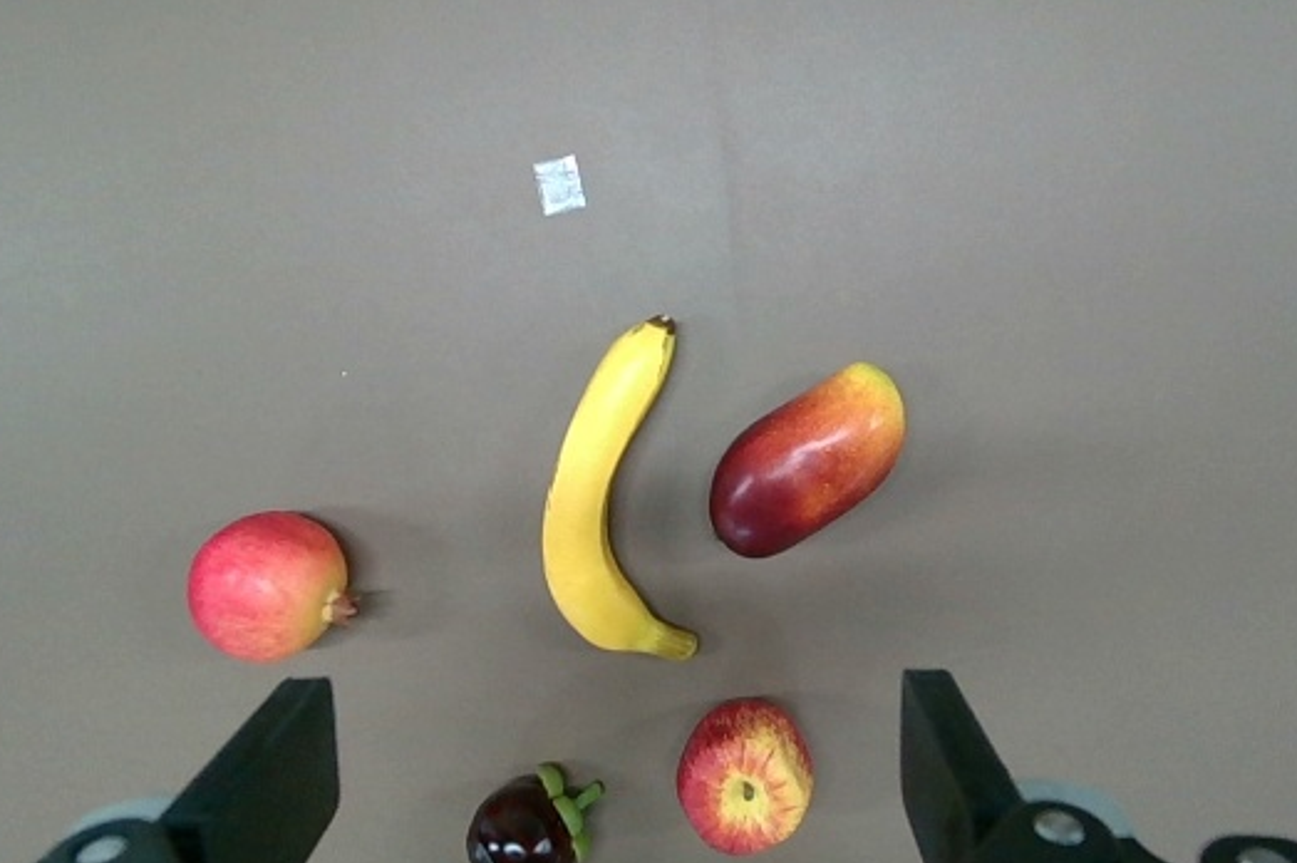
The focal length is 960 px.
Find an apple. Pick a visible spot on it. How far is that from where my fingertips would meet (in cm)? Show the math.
Where the fingertips would meet: pixel (624, 696), depth ≈ 16.4 cm
Apple: pixel (745, 777), depth ≈ 48.7 cm
Ahead = object depth - fingertip depth = 48.7 - 16.4 = 32.3 cm
Right of the fingertips ≈ 4.1 cm
Down from the fingertips ≈ 16.4 cm
Straight-line distance = √(ahead² + right² + down²) = √(32.3² + 4.1² + 16.4²) = 36.5 cm
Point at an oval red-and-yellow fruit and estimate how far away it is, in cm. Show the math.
Location: (809, 460)
Edge pixels: (713, 520), (905, 405)
Span in the image = √((905 - 713)² + (520 - 405)²) = 224 px
Physical span ≈ 11.6 cm
Distance = focal length × physical span / span in the image = 960 × 11.6 / 224 = 49.7 cm
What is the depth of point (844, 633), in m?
0.543
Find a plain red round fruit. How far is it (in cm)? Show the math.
Location: (264, 581)
Edge pixels: (236, 520), (302, 651)
Span in the image = √((302 - 236)² + (651 - 520)²) = 147 px
Physical span ≈ 7.7 cm
Distance = focal length × physical span / span in the image = 960 × 7.7 / 147 = 50.3 cm
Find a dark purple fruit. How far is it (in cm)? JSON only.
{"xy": [524, 834], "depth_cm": 51.0}
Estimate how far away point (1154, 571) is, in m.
0.533
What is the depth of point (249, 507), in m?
0.555
